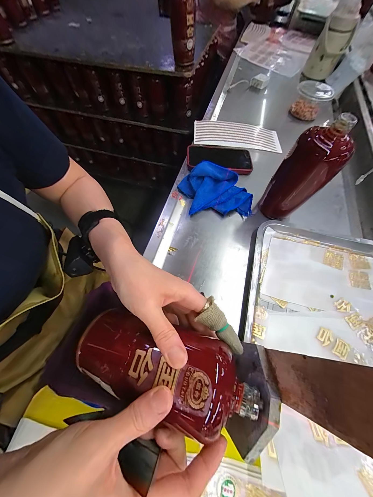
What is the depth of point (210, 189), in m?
0.369
